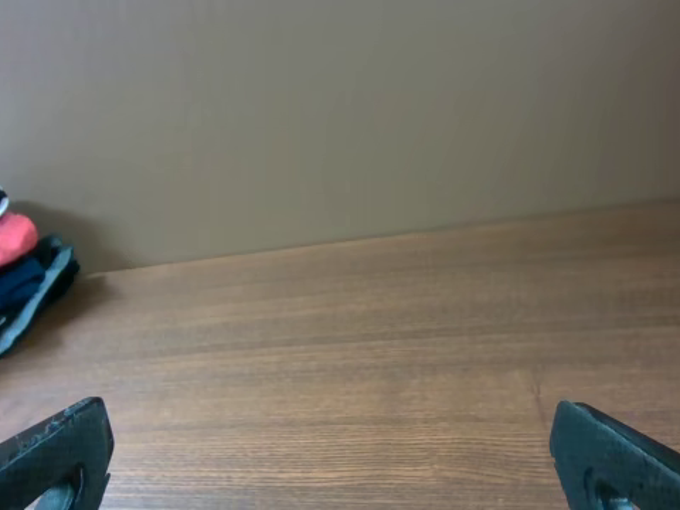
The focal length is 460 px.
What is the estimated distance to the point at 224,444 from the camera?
13.70 inches

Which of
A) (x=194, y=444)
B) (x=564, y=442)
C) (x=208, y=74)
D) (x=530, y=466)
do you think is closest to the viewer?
(x=564, y=442)

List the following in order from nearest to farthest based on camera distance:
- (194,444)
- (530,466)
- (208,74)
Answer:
1. (530,466)
2. (194,444)
3. (208,74)

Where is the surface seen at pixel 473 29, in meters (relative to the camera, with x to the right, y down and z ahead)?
(0.145, -0.244, 0.492)

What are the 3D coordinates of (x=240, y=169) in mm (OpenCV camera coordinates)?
(-130, -112, 602)

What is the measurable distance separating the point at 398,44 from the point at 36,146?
499 millimetres

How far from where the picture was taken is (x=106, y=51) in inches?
21.60

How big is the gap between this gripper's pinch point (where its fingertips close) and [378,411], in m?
0.268

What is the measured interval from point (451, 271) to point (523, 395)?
201 millimetres

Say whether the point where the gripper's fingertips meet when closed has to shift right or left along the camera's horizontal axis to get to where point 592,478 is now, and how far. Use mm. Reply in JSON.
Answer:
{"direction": "right", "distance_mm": 45}

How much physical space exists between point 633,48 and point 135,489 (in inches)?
24.45

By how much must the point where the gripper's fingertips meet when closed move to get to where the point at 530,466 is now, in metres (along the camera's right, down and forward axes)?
(0.118, 0.097, 0.188)

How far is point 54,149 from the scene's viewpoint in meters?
0.619

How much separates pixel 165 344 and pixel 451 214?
38.0 cm

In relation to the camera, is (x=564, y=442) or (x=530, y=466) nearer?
(x=564, y=442)

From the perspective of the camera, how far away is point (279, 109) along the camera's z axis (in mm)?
559

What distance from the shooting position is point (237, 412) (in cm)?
37.6

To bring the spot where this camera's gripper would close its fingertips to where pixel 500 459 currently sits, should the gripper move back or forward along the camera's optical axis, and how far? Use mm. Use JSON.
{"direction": "forward", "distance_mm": 195}

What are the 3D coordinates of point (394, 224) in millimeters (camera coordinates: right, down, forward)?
(73, -41, 615)

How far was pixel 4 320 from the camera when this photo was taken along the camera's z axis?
537mm

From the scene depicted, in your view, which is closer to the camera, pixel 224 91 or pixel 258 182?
pixel 224 91

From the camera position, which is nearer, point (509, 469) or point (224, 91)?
point (509, 469)

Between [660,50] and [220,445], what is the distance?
22.79 inches

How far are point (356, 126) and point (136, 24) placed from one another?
28.1cm

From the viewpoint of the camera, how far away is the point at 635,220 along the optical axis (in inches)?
21.09

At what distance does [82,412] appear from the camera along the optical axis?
0.278 ft

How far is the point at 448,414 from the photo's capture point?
1.088ft
